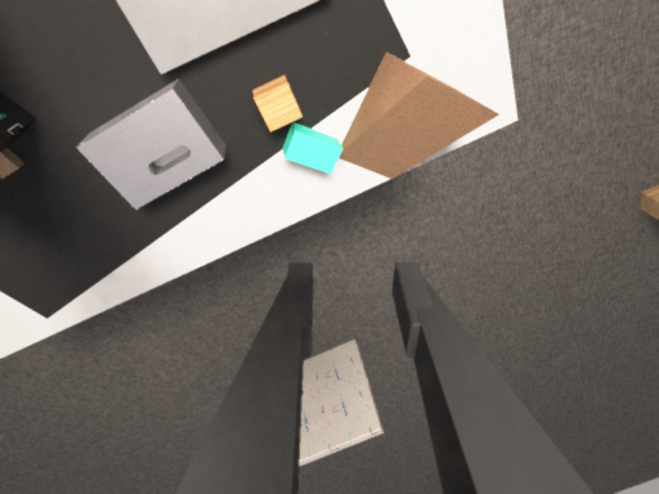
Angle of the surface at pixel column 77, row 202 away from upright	90°
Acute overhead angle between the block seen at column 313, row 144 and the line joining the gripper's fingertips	23°
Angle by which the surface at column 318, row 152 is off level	0°
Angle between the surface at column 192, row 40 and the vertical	90°
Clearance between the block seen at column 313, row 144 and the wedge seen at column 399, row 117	0.6 cm
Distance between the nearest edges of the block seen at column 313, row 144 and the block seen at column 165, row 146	6.4 cm
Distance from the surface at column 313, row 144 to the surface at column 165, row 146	15.1 cm
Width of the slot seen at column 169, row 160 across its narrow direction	1.4 cm
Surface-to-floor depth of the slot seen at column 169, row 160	2.2 cm
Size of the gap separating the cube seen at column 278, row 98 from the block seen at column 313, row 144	1.1 cm
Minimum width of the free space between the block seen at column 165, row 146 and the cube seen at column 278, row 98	5.6 cm
